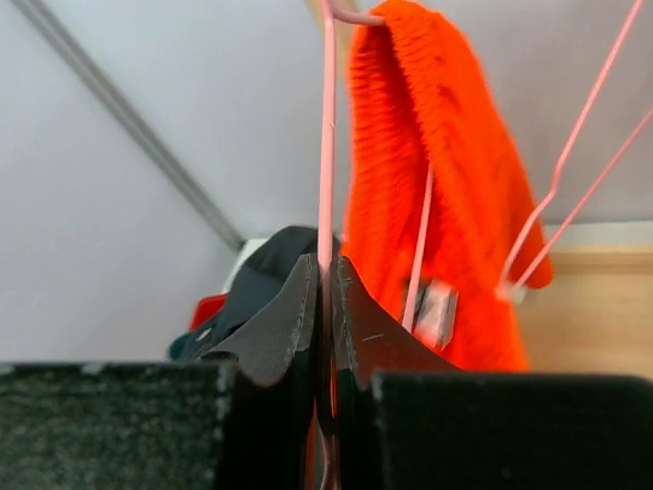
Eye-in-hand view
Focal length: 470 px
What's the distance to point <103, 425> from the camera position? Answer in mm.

About 34 mm.

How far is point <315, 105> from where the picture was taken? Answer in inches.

About 27.6 in.

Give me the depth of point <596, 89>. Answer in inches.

About 21.2 in.

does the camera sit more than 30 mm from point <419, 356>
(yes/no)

Yes.

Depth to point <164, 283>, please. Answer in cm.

About 91.8 cm.

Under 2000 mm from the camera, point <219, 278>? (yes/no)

Yes.

